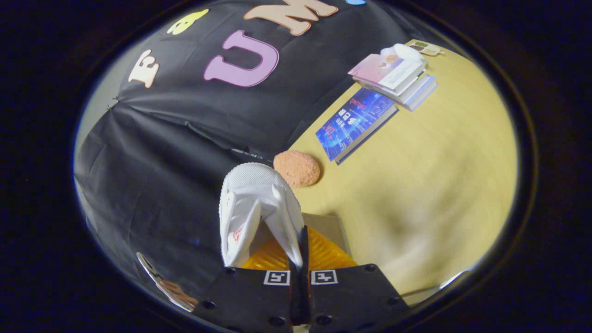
[request] What's the camera depth reading for the surface at x=278, y=142 (inches)? No need to be exact. Reply in plain English.
[reply] 32 inches or so.
[request] How far away from the viewer does the blue book seen at x=355, y=123 sit (inches)? No need to be exact. Reply in plain English.
[reply] The depth is 16 inches.
[request] So how far away from us is the yellow table seen at x=430, y=175 in this picture (inches)? No need to be exact. Reply in plain English.
[reply] That's 9 inches.
